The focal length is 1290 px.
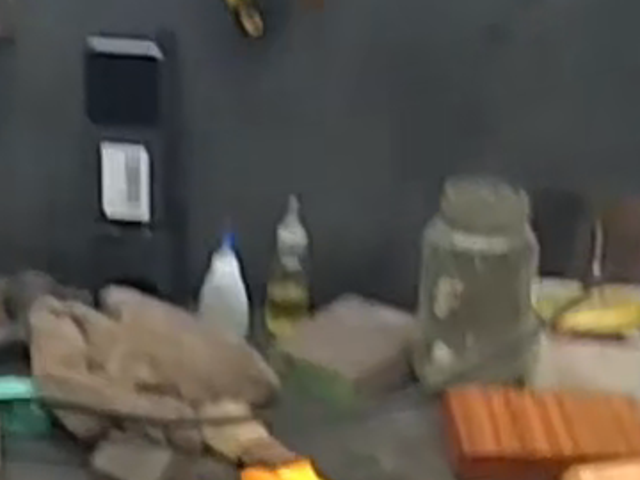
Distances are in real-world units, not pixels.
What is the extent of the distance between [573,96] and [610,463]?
25.0 cm

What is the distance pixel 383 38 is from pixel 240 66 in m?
0.10

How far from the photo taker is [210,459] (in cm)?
74.9

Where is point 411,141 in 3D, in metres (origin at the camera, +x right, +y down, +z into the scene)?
(0.062, -0.067, 0.896)

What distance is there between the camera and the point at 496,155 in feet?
2.92

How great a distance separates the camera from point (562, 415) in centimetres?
79.4

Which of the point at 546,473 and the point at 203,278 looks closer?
the point at 546,473

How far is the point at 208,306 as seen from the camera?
89.2 centimetres

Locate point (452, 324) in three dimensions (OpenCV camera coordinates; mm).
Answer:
(83, 54, 828)

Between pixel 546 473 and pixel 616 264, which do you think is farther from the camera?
pixel 616 264

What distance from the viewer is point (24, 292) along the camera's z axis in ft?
2.92

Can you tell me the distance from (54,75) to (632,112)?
0.39 metres

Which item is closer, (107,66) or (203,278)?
(107,66)

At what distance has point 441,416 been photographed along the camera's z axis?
79.4cm

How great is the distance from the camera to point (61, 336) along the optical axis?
0.80 m

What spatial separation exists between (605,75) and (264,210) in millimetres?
243

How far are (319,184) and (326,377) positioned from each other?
148 mm

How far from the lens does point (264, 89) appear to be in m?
0.89

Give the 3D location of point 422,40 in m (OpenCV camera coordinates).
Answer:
(0.067, -0.132, 0.873)

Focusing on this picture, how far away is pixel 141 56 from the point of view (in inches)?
32.04

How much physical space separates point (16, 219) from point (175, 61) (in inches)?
6.32
